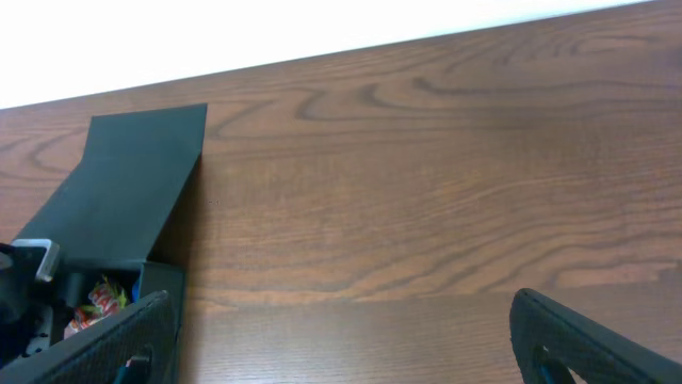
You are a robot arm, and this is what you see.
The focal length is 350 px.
Checking the spot at pixel column 212, row 163 against the spot at pixel column 230, row 348, the one with less depth is the spot at pixel column 230, row 348.
Looking at the spot at pixel column 252, row 144 and the spot at pixel column 426, row 357, what sits nearer the lens is the spot at pixel column 426, row 357.
The spot at pixel column 438, row 269 lies at roughly 39.6 centimetres from the camera.
Between the spot at pixel column 553, row 349 and the spot at pixel column 304, row 230, the one more in the foreground is the spot at pixel column 553, row 349.
